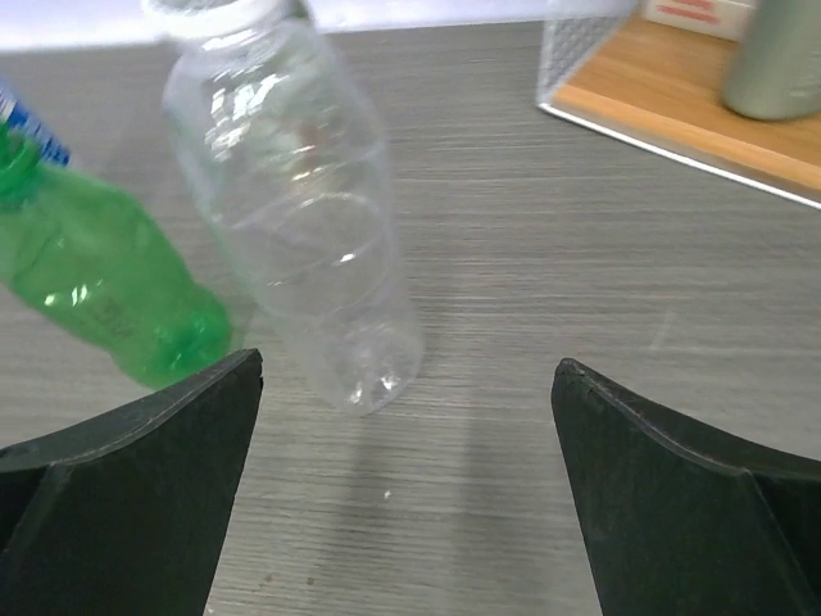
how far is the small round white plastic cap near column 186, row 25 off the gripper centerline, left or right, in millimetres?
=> Left 48mm
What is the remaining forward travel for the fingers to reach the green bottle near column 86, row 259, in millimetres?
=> Roughly 56mm
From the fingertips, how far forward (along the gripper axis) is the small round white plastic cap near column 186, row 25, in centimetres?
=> Roughly 3.7cm
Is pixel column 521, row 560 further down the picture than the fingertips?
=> Yes
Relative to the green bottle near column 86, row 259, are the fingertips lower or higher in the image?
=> Lower
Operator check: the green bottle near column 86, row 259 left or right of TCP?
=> Left
